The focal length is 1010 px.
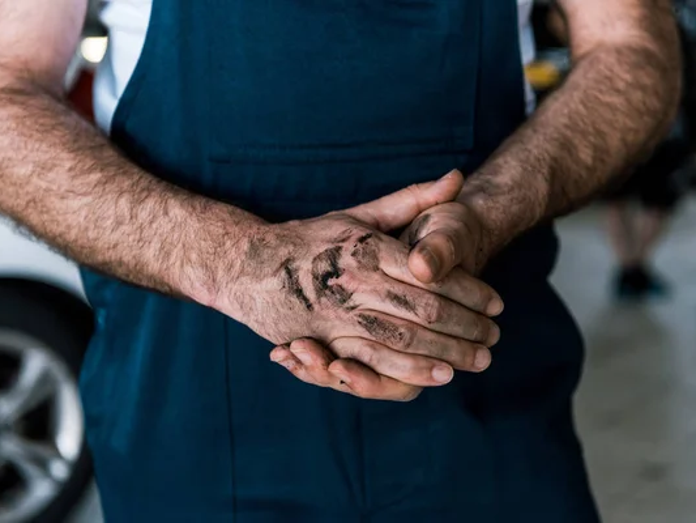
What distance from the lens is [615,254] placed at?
4.91 metres

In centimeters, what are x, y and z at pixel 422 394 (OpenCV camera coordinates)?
(8, 15, 111)

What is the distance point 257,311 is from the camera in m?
0.94

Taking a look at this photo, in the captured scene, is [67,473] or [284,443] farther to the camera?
[67,473]

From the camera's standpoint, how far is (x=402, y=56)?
42.1 inches

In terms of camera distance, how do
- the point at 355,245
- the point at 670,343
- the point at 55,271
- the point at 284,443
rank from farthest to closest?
the point at 670,343 → the point at 55,271 → the point at 284,443 → the point at 355,245

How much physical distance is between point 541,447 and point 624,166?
13.5 inches

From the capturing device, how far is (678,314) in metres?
4.56

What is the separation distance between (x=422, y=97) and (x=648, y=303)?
151 inches

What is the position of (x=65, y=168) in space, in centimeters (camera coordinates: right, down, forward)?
(-28, -9, 101)

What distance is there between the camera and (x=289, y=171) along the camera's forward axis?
1.06 m

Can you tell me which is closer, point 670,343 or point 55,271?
point 55,271

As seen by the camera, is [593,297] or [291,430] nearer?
[291,430]

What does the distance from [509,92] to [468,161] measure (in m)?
0.10

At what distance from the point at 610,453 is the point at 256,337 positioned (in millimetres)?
2455

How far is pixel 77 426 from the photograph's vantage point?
2.60 meters

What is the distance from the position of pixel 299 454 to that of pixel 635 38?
624 millimetres

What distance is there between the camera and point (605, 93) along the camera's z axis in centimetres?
116

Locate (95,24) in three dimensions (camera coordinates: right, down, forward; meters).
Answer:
(-0.36, -0.33, 1.42)

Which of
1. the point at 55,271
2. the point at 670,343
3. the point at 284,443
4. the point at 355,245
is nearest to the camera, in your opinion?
the point at 355,245

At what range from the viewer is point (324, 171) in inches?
41.8

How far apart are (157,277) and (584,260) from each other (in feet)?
15.0

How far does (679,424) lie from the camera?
137 inches
